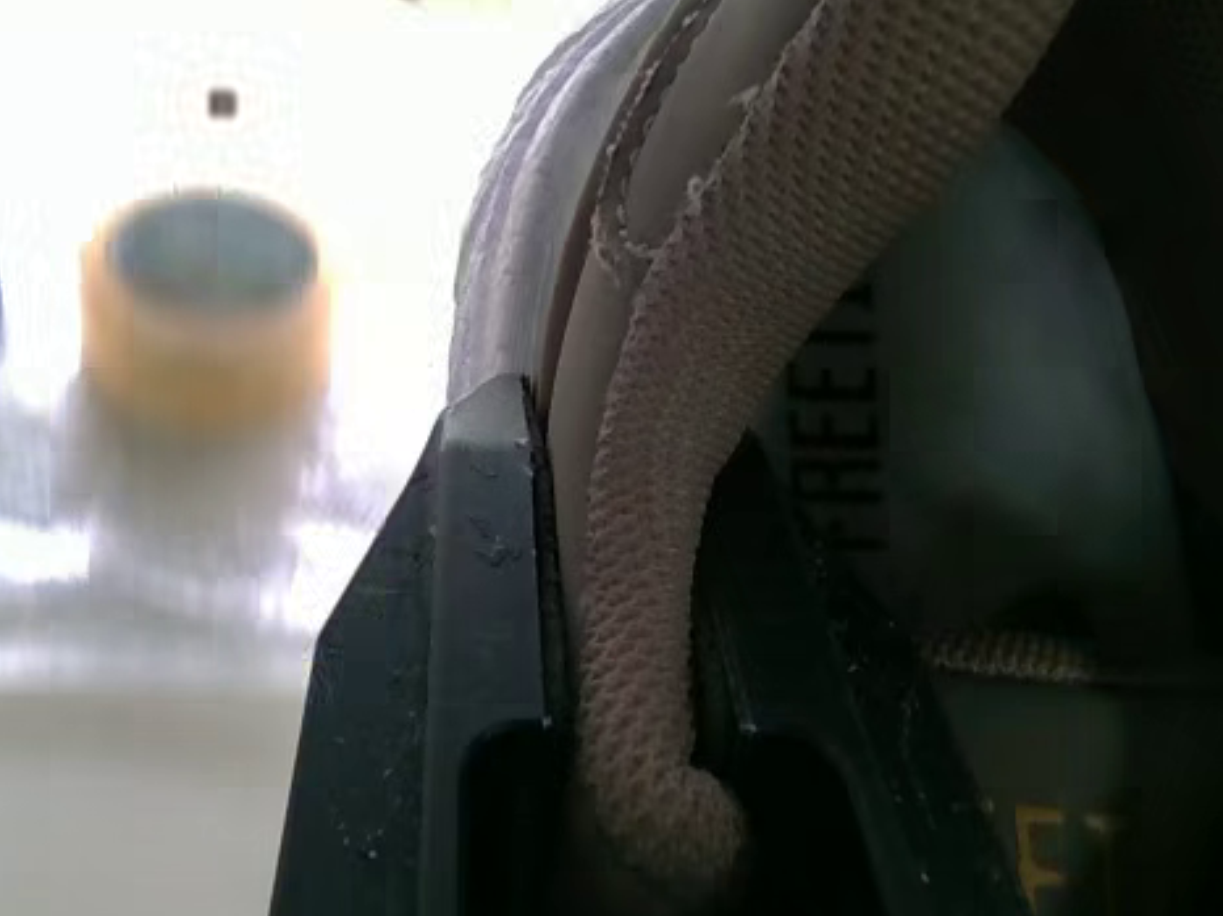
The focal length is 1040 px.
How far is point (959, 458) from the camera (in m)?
0.104
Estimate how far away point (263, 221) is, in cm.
40.9
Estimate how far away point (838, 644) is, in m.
0.061
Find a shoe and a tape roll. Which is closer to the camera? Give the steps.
Shoe: pixel (917, 192), depth ≈ 6.2 cm
Tape roll: pixel (203, 287), depth ≈ 38.0 cm
Compare the depths: 6.2 < 38.0
Closer: shoe
